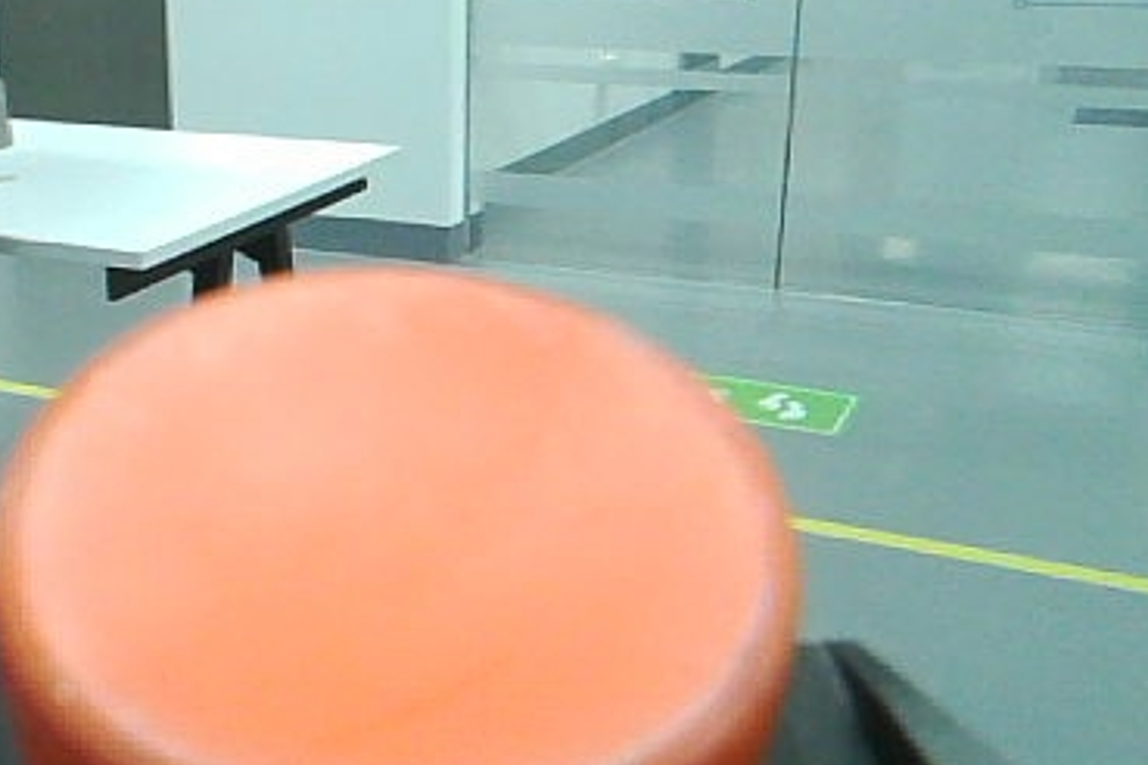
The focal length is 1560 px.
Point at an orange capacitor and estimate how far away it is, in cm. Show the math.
Position in the image: (390, 695)
Opposite edges: (10, 698), (782, 698)
Span in the image = 782 - 10 = 772 px
True span ~ 3.7 cm
Depth = focal length * true span / span in the image = 1560 * 3.7 / 772 = 7.5 cm
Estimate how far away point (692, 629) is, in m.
0.07
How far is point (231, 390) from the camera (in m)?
0.09
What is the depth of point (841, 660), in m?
0.10
